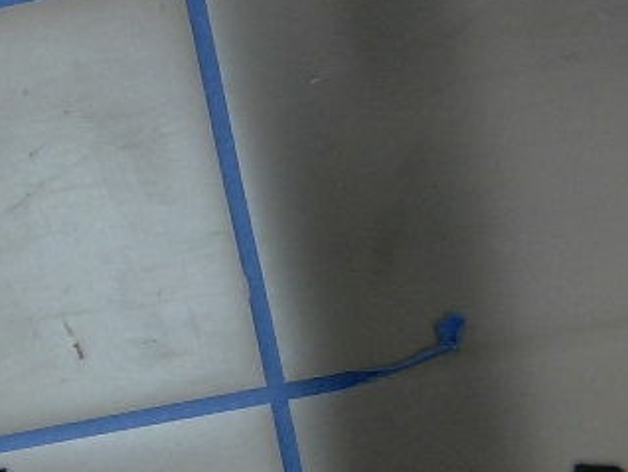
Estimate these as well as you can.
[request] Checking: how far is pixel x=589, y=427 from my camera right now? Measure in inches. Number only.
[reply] 20.7
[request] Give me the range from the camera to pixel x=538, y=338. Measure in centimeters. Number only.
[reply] 51.1
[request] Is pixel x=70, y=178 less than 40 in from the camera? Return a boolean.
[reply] true
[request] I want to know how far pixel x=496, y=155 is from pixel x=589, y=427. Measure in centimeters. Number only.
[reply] 16.1
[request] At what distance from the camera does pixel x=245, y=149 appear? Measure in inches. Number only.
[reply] 18.6
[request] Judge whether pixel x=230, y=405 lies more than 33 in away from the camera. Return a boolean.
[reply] false
